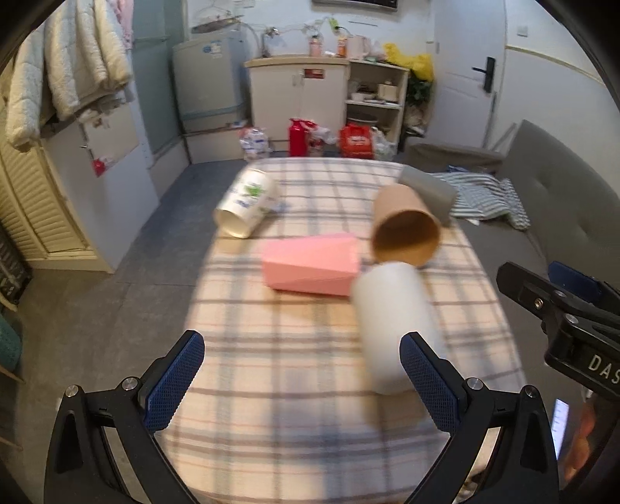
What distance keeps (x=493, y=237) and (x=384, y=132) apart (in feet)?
5.232

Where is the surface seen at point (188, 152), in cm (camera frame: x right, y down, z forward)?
(-94.5, -94.2, 167.7)

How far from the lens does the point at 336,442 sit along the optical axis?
0.530ft

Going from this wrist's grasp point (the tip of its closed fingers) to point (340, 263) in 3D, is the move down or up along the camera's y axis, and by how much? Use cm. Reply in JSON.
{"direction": "up", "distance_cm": 3.6}

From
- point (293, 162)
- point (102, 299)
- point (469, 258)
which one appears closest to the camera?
point (469, 258)

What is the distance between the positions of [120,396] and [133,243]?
136.7 centimetres

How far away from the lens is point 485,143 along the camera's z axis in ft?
2.876

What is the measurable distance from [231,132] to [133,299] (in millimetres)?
1387

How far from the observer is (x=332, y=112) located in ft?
5.052

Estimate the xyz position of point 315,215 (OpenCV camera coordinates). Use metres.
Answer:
(0.022, -0.077, 0.362)

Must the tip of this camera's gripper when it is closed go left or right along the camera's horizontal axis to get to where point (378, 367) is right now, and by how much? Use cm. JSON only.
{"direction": "right", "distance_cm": 5.8}

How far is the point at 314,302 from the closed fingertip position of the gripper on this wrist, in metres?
0.130

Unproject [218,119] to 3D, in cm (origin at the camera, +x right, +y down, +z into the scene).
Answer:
(-63.0, -111.3, 149.0)

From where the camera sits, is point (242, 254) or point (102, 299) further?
point (102, 299)

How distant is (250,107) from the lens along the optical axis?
1.658 meters

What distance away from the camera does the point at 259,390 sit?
194mm

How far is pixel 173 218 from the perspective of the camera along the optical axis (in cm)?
122.7

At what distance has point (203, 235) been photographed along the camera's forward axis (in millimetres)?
1115

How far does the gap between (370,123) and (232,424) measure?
2.042m

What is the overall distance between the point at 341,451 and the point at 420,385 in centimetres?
13.2

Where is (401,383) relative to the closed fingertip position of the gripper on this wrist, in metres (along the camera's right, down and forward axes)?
(0.077, 0.055, 0.025)

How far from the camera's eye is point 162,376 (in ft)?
0.226

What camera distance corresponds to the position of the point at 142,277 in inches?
36.71

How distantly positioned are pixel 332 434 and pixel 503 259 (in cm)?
76.9

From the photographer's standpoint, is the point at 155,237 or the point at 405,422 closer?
the point at 405,422

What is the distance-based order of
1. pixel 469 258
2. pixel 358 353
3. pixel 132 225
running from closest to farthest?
pixel 358 353, pixel 469 258, pixel 132 225
